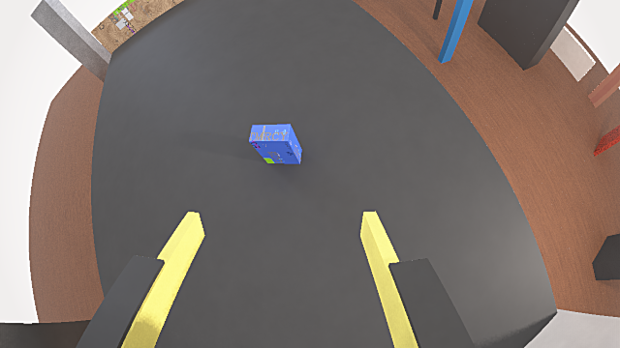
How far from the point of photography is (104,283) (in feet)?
1.392

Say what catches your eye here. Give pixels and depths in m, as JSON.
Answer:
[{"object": "box", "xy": [276, 143], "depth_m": 0.362}]

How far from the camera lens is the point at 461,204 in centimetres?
36.9

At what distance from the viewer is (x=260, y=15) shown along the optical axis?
2.067ft

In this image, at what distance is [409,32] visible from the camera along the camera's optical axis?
1547 mm

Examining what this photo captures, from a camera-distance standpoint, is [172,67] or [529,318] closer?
[529,318]

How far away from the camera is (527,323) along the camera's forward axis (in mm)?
260

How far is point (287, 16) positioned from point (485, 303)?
34.15 inches

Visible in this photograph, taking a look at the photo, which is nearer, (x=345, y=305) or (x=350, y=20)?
(x=345, y=305)

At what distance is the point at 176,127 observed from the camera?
0.529 metres

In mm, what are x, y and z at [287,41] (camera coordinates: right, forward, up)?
(-61, 563, 357)

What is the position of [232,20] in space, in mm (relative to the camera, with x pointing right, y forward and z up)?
(-258, 648, 515)

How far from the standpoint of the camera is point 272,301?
369 mm

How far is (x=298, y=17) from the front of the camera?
0.594 meters

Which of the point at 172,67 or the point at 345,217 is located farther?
the point at 172,67

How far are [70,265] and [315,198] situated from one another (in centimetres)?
278.8

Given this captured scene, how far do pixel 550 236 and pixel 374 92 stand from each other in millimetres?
1580
